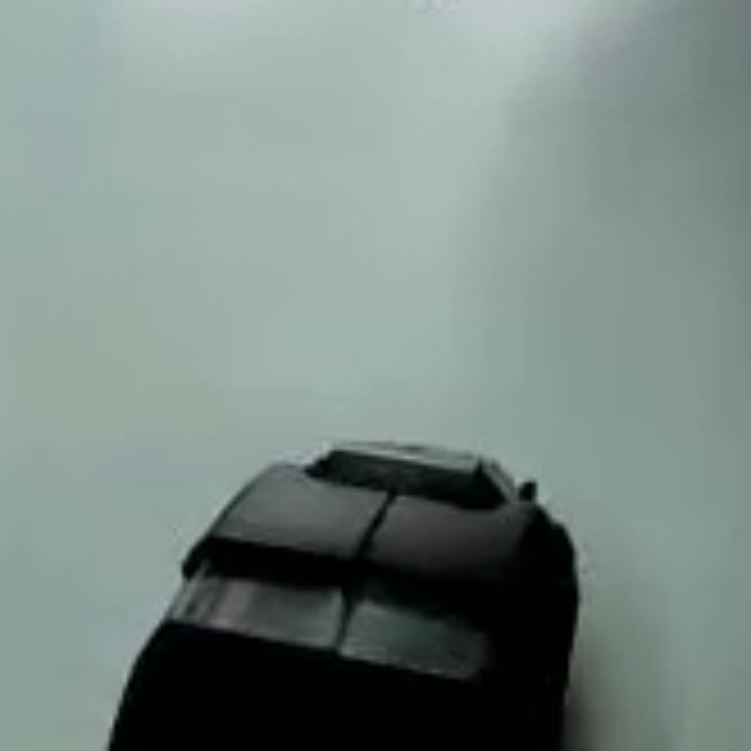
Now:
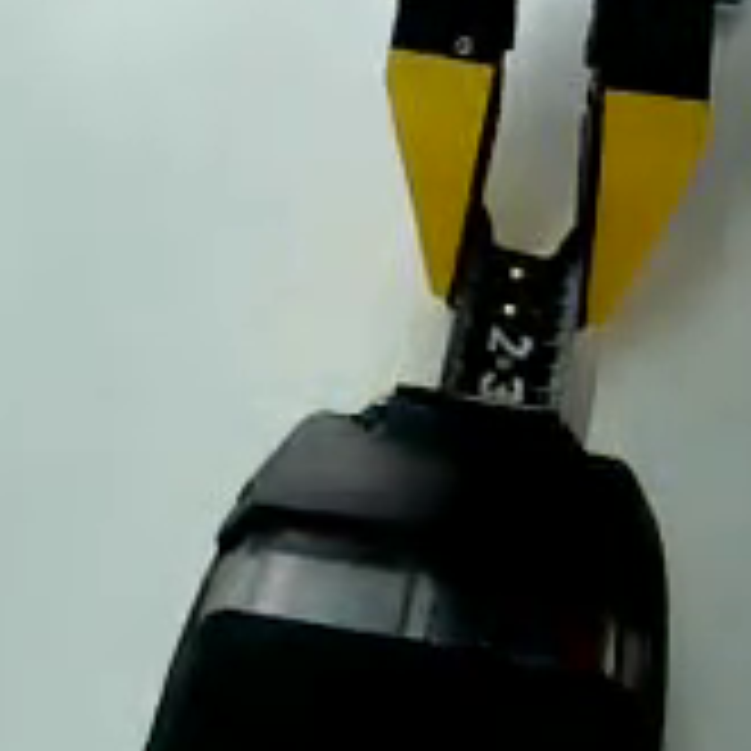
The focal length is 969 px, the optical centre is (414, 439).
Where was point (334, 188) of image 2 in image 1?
[385, 215]
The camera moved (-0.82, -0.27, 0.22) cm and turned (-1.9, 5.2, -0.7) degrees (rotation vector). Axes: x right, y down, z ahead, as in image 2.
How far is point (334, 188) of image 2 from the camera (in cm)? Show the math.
Match in image 1: (385, 215)
Lens distortion: small
Corrected for the turn = (385, 215) rotated by (1.9, -5.2, 0.7) degrees = (299, 178)
Shift in x = 299 - 334 = -35 px
Pixels from centre = 299 - 414 = -115 px
Depth = (focal length * move right - pixels from centre * move ahead) / shift = (969 * (-0.82) - (-115) * 0.22) / (-35) = (-794.58 - (-25.3)) / (-35) = -769.28 / (-35) = 22.0 cm
